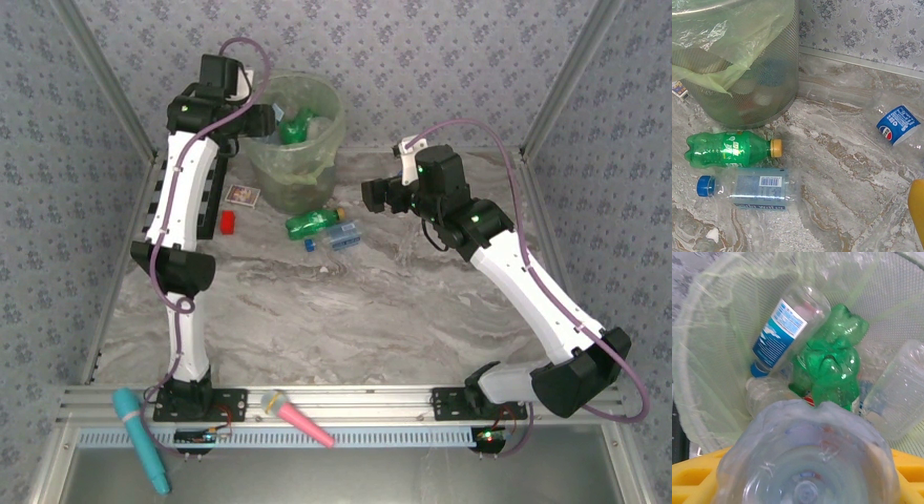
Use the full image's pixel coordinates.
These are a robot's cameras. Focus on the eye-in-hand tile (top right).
For my lab report, what is the width of the green bottle @ column 730, row 149 (centimeters)? Round it. I'd estimate 5 cm.
Could you tell me how long the green bottle @ column 730, row 149 is in the real world (centimeters)? Round it. That's around 16 cm.
Length of the straight line joining the counter @ column 841, row 164 and the green bottle @ column 730, row 149 (centimeters)? Round it. About 19 cm, straight-line.
